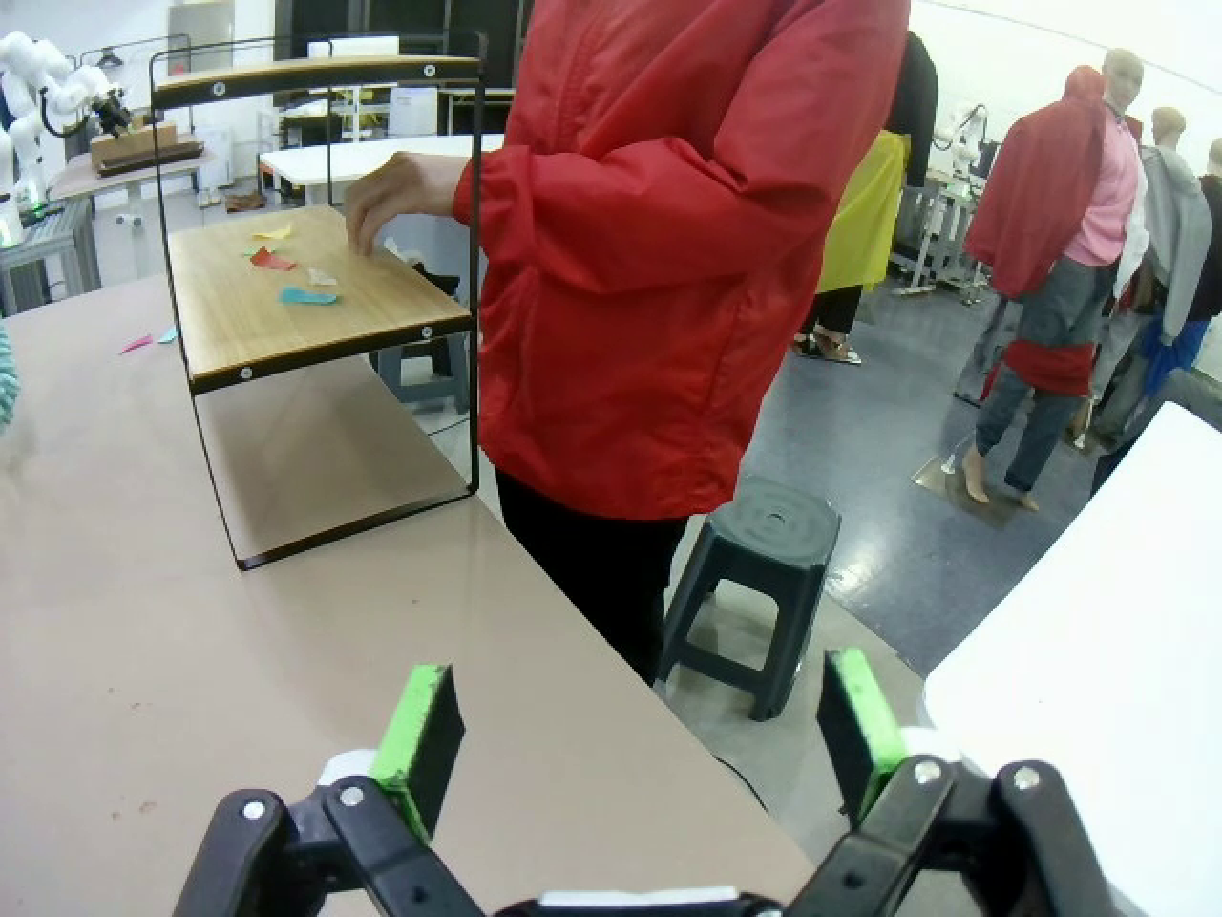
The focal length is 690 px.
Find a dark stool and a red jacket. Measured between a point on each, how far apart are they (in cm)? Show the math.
Dark stool: pixel (770, 543), depth ≈ 126.7 cm
Red jacket: pixel (1045, 172), depth ≈ 165.2 cm
Gap in the image plane ≈ 146.6 cm
Depth gap = 165.2 - 126.7 = 38.5 cm
Straight-line distance = sqrt(gap in the image plane^2 + depth gap^2) = sqrt(146.6^2 + 38.5^2) = 151.6 cm
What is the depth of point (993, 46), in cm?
421.5
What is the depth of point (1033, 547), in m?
2.026
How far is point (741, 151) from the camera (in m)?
0.454
